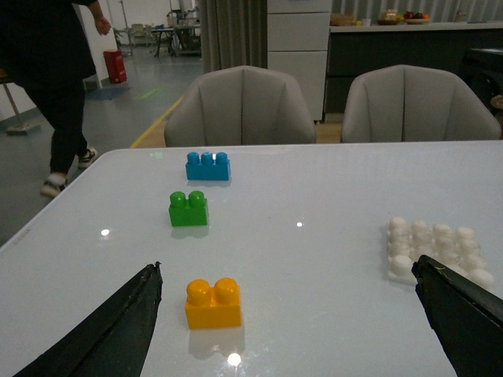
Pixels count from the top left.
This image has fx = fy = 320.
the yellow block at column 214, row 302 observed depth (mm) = 357
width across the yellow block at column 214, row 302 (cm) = 6.3
